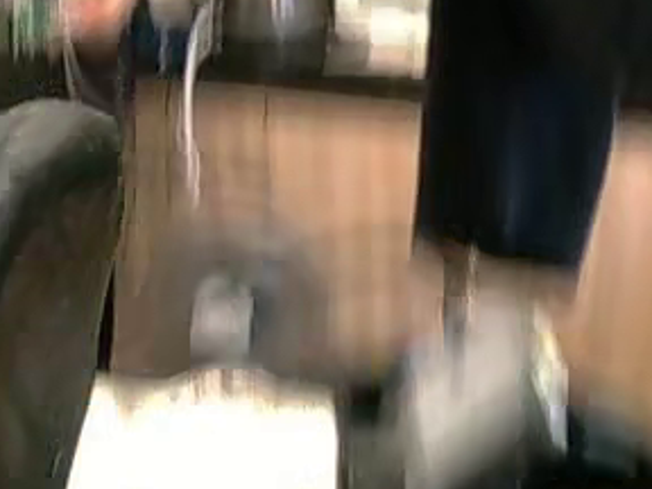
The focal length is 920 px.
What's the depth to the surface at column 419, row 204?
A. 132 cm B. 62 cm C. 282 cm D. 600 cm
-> B.
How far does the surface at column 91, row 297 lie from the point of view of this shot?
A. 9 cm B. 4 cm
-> A.
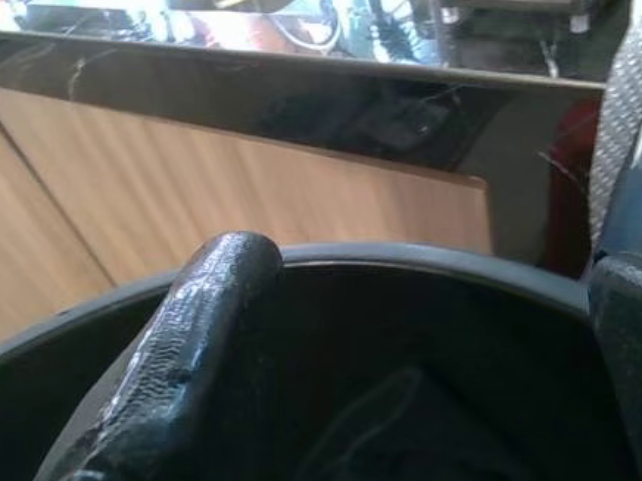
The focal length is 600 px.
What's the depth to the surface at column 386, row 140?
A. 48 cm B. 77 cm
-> A.
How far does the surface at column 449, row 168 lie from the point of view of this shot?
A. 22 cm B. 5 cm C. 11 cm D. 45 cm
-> D.
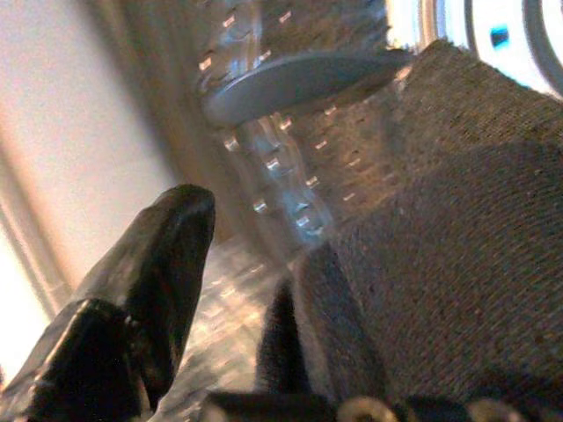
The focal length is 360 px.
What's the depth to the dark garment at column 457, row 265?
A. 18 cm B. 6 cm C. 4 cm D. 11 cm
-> B.
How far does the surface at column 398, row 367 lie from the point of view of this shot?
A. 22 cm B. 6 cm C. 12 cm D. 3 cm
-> B.
